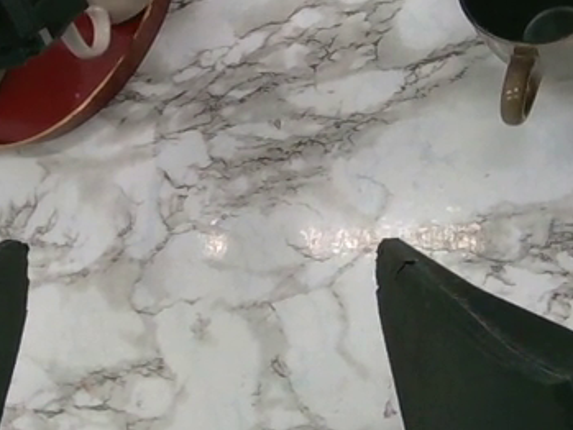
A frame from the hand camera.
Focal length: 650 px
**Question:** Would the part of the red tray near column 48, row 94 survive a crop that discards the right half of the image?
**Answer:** yes

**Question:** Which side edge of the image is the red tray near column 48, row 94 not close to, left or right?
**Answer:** right

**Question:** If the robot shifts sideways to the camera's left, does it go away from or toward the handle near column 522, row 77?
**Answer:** away from

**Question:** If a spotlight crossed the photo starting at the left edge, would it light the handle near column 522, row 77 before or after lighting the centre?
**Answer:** after

